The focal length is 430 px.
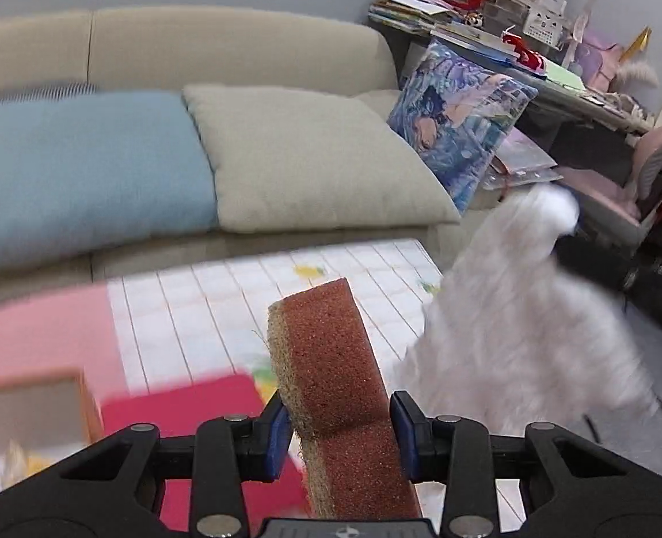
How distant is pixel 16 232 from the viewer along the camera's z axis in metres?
0.442

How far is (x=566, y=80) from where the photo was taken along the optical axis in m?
1.213

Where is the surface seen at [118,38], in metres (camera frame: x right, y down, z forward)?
(-0.573, -0.630, 0.927)

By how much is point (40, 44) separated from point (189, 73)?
44.4cm

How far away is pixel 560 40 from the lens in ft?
4.992

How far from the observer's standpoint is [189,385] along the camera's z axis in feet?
0.946

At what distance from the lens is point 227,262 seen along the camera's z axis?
1.931 feet

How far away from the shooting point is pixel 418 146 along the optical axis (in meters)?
0.920

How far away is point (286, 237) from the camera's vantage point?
67.2 cm

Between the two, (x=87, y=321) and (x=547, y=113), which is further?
(x=547, y=113)

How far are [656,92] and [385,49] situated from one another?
134.7 centimetres

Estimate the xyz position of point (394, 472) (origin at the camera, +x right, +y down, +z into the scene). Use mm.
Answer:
(18, 59, 113)

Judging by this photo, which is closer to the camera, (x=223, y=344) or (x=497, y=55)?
(x=223, y=344)

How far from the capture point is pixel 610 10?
1.497m

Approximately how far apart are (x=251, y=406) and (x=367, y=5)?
5.033 ft

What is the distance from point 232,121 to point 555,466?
0.726 metres

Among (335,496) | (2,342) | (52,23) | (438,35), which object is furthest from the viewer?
(438,35)
